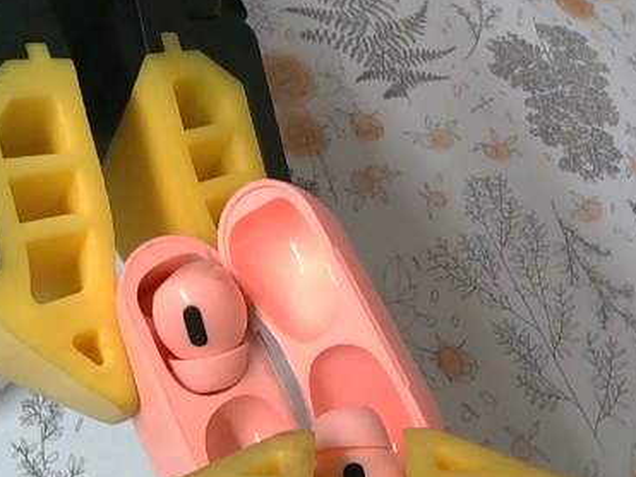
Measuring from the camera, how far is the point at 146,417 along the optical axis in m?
0.117

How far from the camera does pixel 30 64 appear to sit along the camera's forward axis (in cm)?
11.3

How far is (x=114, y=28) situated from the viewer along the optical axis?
137 mm

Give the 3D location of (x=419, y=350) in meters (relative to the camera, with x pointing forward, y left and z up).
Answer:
(0.314, -0.047, -0.052)

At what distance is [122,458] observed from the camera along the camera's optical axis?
0.879 ft

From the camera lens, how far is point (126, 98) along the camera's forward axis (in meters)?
0.136

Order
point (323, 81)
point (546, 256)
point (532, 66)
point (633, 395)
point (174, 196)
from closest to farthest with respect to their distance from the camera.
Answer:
1. point (174, 196)
2. point (633, 395)
3. point (546, 256)
4. point (323, 81)
5. point (532, 66)

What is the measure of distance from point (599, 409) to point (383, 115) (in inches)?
7.54

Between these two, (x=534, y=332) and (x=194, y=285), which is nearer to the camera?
(x=194, y=285)

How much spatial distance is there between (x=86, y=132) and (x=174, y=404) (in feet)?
0.160

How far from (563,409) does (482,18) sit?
0.863 ft

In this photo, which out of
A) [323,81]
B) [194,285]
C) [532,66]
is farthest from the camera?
[532,66]

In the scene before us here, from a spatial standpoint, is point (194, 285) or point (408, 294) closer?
point (194, 285)

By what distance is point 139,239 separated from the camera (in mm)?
146

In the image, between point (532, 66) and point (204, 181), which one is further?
point (532, 66)

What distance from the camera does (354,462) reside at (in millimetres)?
91

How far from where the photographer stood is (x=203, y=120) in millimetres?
137

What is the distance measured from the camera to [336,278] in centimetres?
11.1

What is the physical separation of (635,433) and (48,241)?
296 mm

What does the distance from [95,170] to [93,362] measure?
0.107ft

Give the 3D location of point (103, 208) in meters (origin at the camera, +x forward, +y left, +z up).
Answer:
(0.118, 0.037, 0.005)

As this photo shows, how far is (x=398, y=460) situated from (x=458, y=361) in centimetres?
23.1

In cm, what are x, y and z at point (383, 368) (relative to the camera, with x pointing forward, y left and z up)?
(10.9, -1.1, -2.1)
